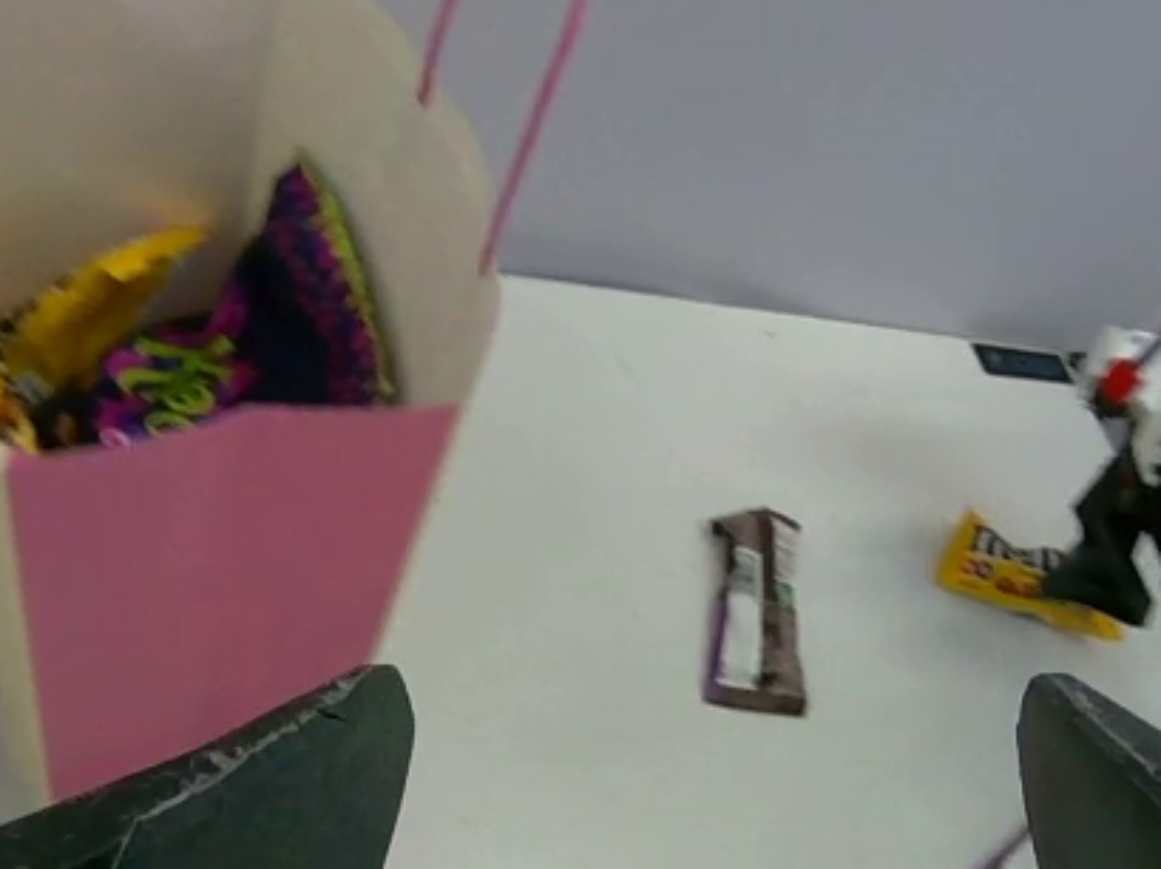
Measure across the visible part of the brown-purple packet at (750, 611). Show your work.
True span ≈ 4.8 cm
Endpoints: (713, 611), (793, 611)
Apparent span = 793 - 713 = 80 px
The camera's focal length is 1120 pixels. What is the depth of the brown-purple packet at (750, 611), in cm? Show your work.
Depth = focal length · true span / apparent span = 1120 · 4.8 / 80 = 67.2 cm
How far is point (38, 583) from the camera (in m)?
0.286
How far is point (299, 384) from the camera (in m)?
0.427
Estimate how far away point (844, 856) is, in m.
0.604
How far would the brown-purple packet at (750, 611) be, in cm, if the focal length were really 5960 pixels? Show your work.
Depth = focal length · true span / apparent span = 5960 · 4.8 / 80 = 357.6 cm
